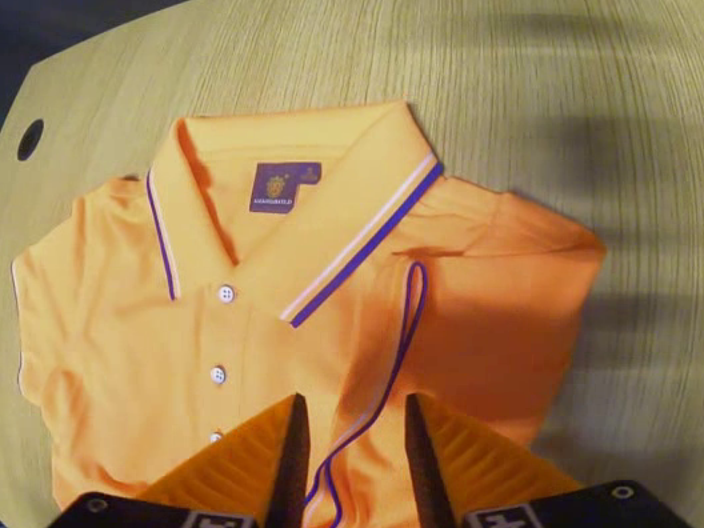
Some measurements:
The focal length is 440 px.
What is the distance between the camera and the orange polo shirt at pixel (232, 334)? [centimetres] It's about 20.7 cm away.
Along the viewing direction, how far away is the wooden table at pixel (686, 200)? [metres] Depth: 0.145 m.
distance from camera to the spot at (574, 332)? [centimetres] It's 15.6 cm away.
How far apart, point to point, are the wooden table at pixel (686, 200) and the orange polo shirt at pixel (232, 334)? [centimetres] 22.7 cm
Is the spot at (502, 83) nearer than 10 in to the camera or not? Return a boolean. True
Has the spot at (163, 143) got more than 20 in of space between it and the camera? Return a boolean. False
